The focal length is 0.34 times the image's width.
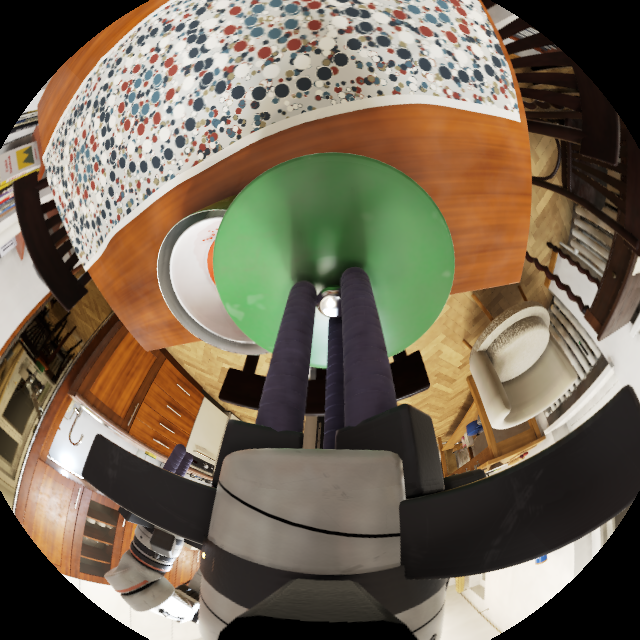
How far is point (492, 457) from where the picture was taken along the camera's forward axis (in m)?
1.07

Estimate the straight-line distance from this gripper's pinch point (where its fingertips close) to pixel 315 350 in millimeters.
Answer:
59

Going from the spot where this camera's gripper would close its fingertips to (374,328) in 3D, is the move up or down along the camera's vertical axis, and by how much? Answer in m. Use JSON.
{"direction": "down", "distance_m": 0.021}

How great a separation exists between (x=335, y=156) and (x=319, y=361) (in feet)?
0.51

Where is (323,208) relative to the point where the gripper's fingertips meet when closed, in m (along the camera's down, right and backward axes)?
(-0.042, -0.007, 0.033)

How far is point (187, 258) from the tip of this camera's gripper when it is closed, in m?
0.18

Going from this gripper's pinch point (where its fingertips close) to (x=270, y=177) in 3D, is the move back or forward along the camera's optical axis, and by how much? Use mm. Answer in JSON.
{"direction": "back", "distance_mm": 43}

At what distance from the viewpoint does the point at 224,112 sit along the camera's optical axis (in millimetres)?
138

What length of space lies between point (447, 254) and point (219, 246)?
144 millimetres

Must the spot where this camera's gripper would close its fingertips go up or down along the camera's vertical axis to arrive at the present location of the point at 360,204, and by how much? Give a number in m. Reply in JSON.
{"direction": "up", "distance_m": 0.044}

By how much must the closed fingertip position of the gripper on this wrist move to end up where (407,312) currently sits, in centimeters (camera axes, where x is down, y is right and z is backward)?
(1.2, 5.4, -0.8)

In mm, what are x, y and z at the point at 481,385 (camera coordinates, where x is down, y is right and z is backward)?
(348, 858, -903)

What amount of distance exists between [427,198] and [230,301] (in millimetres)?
146

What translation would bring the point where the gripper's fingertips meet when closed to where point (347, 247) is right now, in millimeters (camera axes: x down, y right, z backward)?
(-24, 7, 20)

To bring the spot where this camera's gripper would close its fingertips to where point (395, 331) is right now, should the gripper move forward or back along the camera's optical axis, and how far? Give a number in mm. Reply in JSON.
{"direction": "forward", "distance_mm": 21}

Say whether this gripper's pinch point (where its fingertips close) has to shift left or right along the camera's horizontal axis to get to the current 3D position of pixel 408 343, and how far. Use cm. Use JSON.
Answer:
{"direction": "right", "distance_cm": 6.4}

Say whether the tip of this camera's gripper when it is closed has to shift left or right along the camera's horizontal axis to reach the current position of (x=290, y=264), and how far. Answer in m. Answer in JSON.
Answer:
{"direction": "left", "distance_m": 0.026}

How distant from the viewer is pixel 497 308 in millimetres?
1170

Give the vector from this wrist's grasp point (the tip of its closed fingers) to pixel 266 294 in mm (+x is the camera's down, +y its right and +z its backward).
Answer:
(0, -45, -5)

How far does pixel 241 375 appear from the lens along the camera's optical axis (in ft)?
1.57
